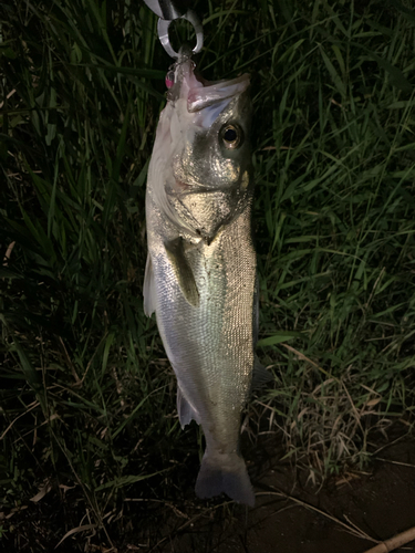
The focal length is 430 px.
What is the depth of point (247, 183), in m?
0.488
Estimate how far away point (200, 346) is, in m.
0.515
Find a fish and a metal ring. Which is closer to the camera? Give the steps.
Fish: pixel (206, 265), depth ≈ 50.0 cm
Metal ring: pixel (165, 33), depth ≈ 44.3 cm
Comparison: 44.3 < 50.0
Closer: metal ring
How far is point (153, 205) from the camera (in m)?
0.485
